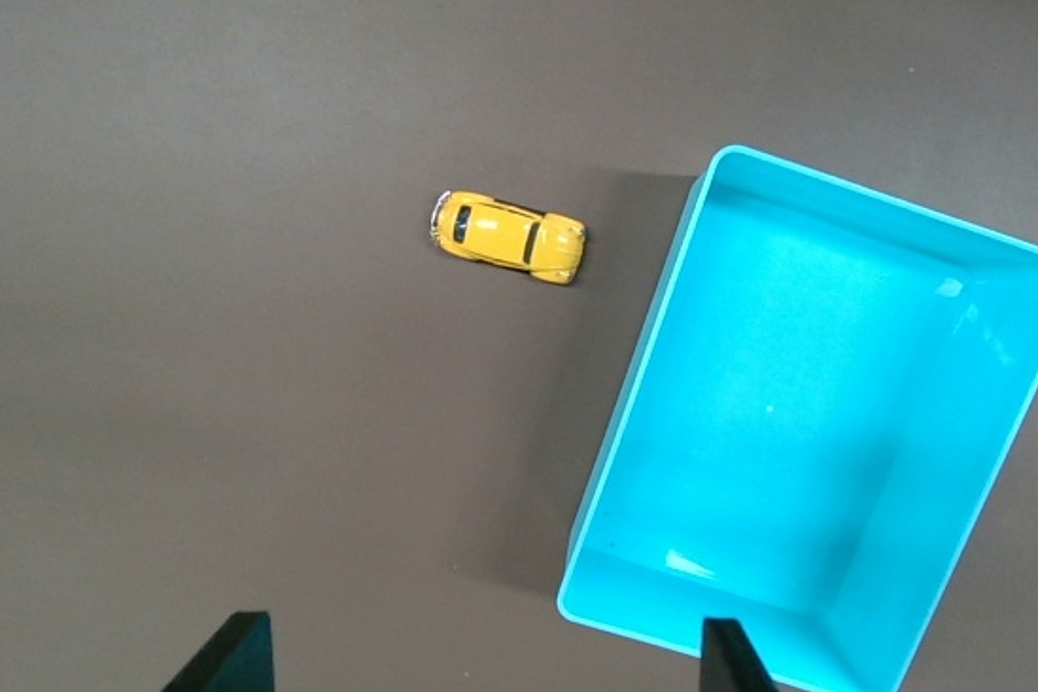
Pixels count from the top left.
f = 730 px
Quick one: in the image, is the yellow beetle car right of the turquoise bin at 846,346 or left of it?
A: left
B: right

A

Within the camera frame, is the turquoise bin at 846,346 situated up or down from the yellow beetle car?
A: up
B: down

B

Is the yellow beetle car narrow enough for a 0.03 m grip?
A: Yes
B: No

B

